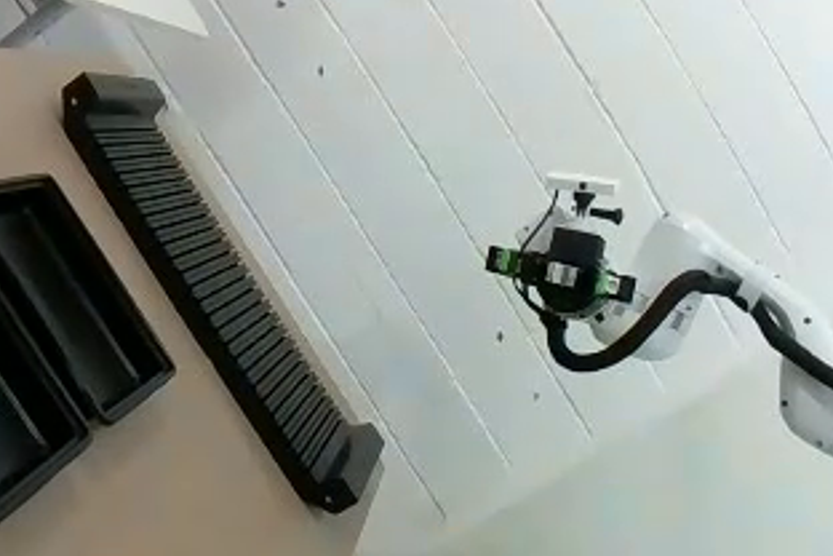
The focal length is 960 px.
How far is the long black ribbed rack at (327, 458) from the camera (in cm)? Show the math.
Physical span ≈ 47.1 cm
Edge pixels: (89, 76), (360, 499)
Apparent span = √((360 - 89)² + (499 - 76)²) = 502 px
Distance = focal length × physical span / apparent span = 960 × 47.1 / 502 = 90.1 cm
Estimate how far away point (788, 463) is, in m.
1.896
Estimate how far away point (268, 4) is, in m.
1.932
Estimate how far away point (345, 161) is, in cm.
198.3
